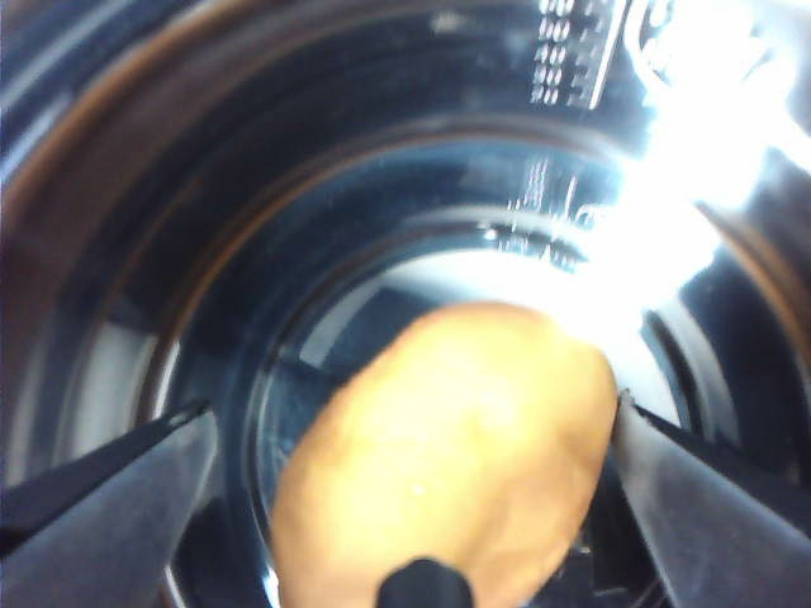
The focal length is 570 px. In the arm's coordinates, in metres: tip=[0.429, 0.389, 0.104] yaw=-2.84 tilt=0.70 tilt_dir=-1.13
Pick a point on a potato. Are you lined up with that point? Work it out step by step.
Potato: at (444, 449)
Where the gripper would land if lowered vertically: (415, 412)
Offset right in the picture ~ 0.008 m
Offset up in the picture ~ -0.011 m
Picture right, in the arm's axes = (cos(yaw), sin(yaw)) = (cos(-2.84), sin(-2.84)) = (-0.955, -0.297)
Picture up, in the arm's axes = (-sin(yaw), cos(yaw)) = (0.297, -0.955)
Move = offset right * picture right + offset up * picture up = 0.008 * (-0.955, -0.297) + (-0.011) * (0.297, -0.955) = (-0.011, 0.008) m
New position = tip + move = (0.429, 0.389) + (-0.011, 0.008) = (0.418, 0.397) m
Distance to move = sqrt((-0.011)**2 + 0.008**2) = 0.014 m
Lined up (within 0.02 m)? 0.014 < 0.02, so yes
